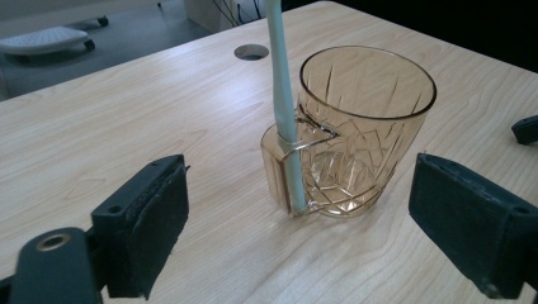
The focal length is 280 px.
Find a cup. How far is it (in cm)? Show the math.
Location: (368, 91)
Edge pixels: (295, 214), (386, 51)
Apparent size = √((386 − 295)² + (214 − 51)²) = 187 px
Physical size ≈ 12.4 cm
Distance = focal length × physical size / apparent size = 280 × 12.4 / 187 = 18.6 cm
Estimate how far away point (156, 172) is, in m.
0.079
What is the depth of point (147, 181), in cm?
7.4
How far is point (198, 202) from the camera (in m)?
0.217
